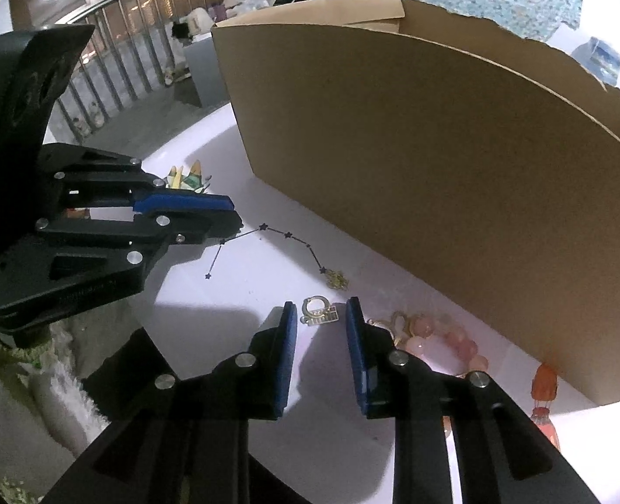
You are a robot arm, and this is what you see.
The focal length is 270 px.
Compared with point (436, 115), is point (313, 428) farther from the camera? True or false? true
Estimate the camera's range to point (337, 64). Estimated at 0.070 m.
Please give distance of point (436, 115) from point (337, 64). Roughly 0.035 m in a straight line.
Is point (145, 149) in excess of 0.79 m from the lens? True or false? true
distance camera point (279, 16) It's roughly 0.117 m from the lens.
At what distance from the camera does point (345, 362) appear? Roughly 0.117 m from the viewpoint.
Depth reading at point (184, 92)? It's about 1.525 m away.
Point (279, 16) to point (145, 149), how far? Just about 1.418 m.
